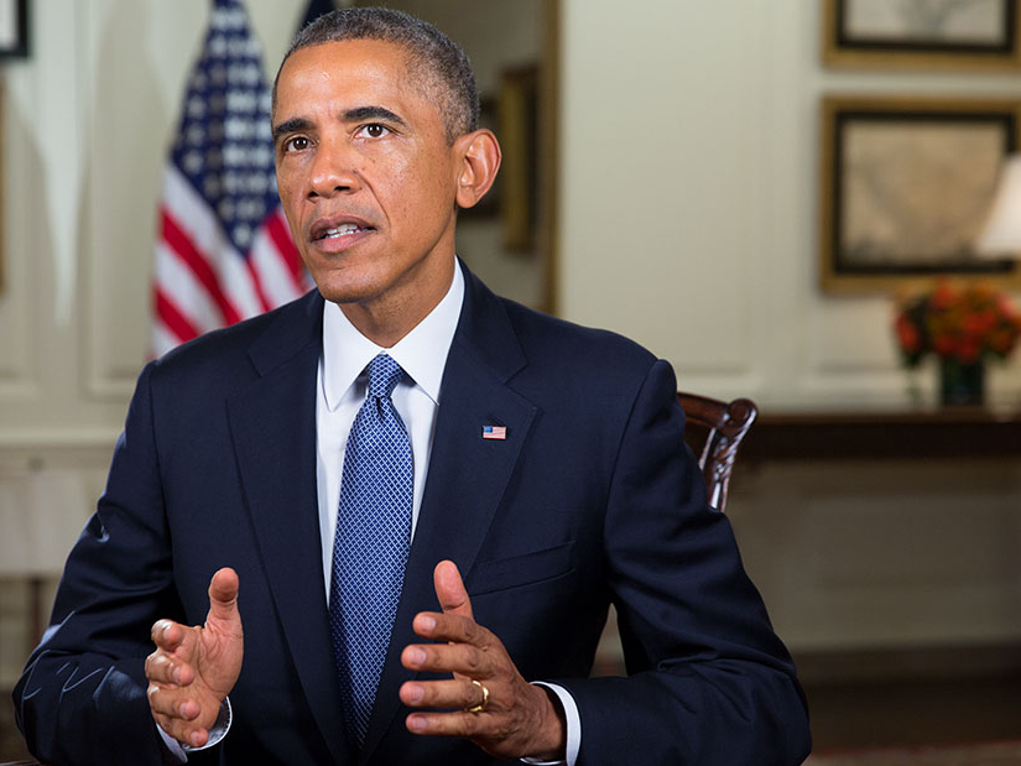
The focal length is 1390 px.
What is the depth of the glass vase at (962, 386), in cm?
459.4
